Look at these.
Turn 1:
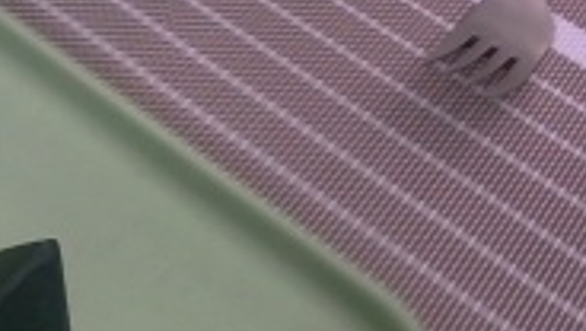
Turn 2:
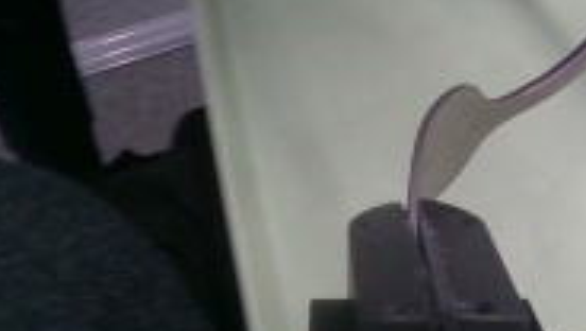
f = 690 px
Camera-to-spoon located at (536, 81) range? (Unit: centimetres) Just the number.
24.4
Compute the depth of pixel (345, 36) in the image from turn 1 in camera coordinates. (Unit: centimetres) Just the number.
18.4
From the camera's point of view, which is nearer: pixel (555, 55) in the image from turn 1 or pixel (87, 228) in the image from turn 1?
pixel (87, 228) in the image from turn 1
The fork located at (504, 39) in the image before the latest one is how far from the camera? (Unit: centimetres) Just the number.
18.4
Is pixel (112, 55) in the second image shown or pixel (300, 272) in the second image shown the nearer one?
pixel (300, 272) in the second image shown
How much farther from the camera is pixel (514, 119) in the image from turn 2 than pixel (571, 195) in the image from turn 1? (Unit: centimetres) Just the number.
7.4
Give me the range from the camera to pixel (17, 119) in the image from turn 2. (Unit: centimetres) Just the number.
47.4
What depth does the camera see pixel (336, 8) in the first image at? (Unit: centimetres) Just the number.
18.9
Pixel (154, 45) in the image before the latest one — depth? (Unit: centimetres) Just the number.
18.1
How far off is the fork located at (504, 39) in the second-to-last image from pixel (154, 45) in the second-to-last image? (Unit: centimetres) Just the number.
9.1
